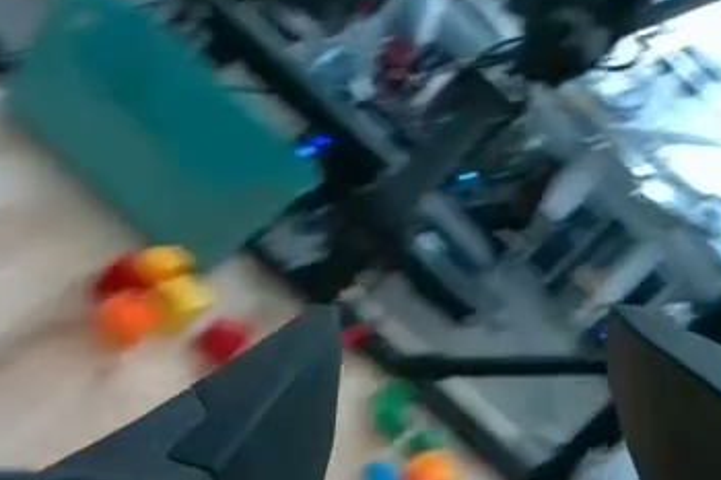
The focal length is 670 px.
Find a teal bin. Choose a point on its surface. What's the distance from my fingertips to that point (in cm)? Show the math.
Where the fingertips would meet: pixel (477, 331), depth: about 11.0 cm
Teal bin: pixel (178, 176), depth: about 56.1 cm
Forward = object depth - fingertip depth = 56.1 - 11.0 = 45.1 cm
Right of the fingertips: about -21.0 cm
Down from the fingertips: about -5.2 cm
Total distance = sqrt(forward^2 + right^2 + down^2) = sqrt(45.1^2 + (-21.0)^2 + (-5.2)^2) = 50.0 cm
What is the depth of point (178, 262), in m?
0.527
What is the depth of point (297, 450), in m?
0.082
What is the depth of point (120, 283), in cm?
47.6
